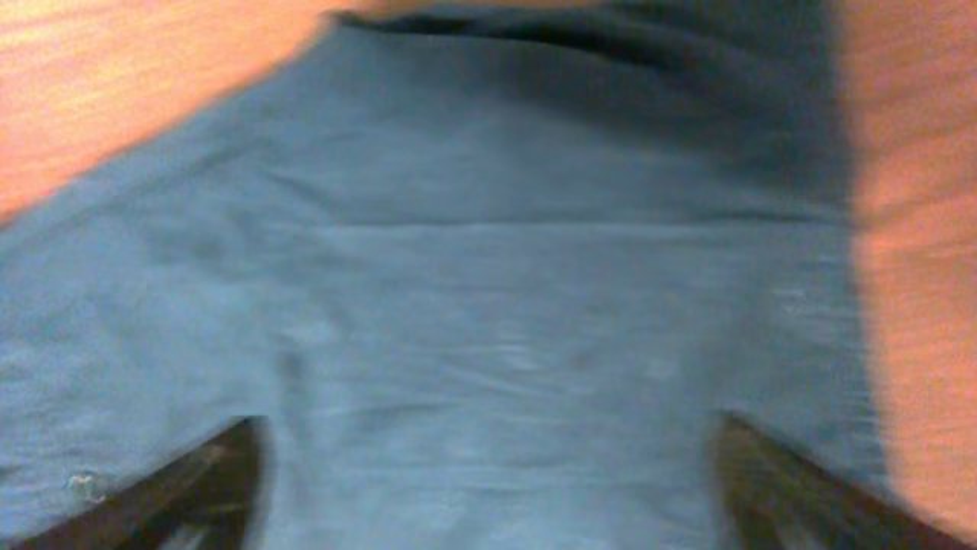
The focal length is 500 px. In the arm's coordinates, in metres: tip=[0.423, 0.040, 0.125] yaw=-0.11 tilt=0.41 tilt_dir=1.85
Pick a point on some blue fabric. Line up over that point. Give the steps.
Blue fabric: at (504, 275)
Spot straight below the gripper: (533, 335)
Offset right in the image ≈ -0.013 m
Offset up in the image ≈ 0.028 m
Image right, in the arm's axes = (cos(yaw), sin(yaw)) = (cos(-0.11), sin(-0.11)) = (0.994, -0.110)
Image up, in the arm's axes = (-sin(yaw), cos(yaw)) = (0.110, 0.994)
Move = offset right * image right + offset up * image up = -0.013 * (0.994, -0.110) + 0.028 * (0.110, 0.994) = (-0.010, 0.029) m
Target = tip + move = (0.423, 0.040) + (-0.010, 0.029) = (0.413, 0.069) m
Distance to move = sqrt((-0.010)^2 + 0.029^2) = 0.031 m
Already lined up (within 0.02 m)? 0.031 >= 0.02, so no
